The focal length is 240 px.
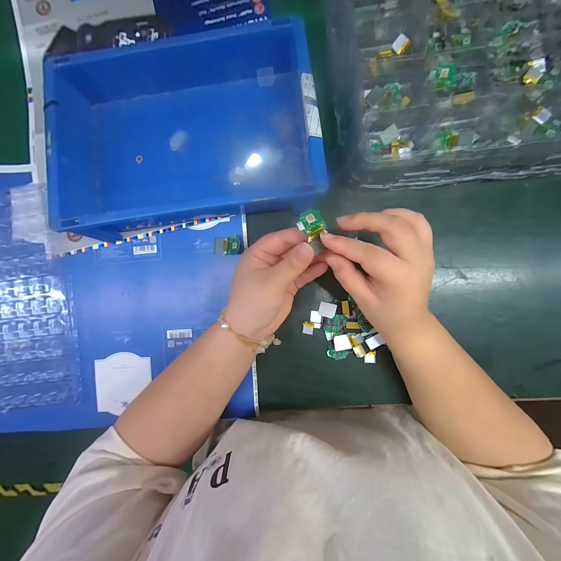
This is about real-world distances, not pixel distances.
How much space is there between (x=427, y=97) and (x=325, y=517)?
0.42 metres

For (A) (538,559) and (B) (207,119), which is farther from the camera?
(B) (207,119)

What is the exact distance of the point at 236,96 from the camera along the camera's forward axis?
33.1 centimetres

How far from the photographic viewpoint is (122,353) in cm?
32.9

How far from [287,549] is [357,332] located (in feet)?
0.67

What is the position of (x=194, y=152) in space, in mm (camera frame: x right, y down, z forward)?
(-113, -168, 319)

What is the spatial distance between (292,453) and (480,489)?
6.24 inches

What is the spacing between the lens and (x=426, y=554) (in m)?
0.15

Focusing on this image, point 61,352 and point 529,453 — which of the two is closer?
point 529,453

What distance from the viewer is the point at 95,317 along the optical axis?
1.090 feet

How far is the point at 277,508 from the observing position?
0.584ft

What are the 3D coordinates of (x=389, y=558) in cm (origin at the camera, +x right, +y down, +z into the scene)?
(6.7, 17.2, 15.0)

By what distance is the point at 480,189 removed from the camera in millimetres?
308

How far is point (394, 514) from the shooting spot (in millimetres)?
165

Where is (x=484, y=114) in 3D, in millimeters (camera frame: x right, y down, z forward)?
(227, -185, 271)

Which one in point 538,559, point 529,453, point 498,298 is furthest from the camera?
point 498,298

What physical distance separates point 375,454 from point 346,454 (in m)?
0.02

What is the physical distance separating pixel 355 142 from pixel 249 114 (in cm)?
15.3

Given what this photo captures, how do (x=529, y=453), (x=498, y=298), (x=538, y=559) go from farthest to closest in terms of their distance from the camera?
(x=498, y=298), (x=529, y=453), (x=538, y=559)

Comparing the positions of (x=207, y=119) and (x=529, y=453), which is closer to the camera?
(x=529, y=453)

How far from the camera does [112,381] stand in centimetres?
33.1

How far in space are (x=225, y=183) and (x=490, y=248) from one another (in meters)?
0.34

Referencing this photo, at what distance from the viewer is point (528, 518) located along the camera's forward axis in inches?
7.31
